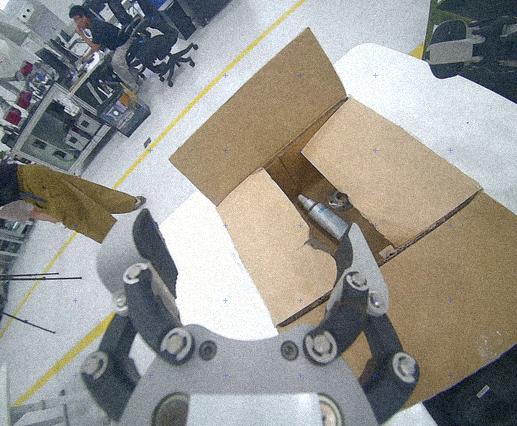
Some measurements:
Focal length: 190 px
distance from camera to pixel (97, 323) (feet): 5.4
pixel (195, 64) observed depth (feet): 7.6
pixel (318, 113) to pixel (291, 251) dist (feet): 0.8
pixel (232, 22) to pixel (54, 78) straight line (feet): 7.6
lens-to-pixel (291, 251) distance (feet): 0.9
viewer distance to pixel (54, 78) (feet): 6.8
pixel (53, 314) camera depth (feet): 6.8
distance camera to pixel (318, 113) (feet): 1.1
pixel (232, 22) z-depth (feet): 7.6
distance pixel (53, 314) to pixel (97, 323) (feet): 3.5
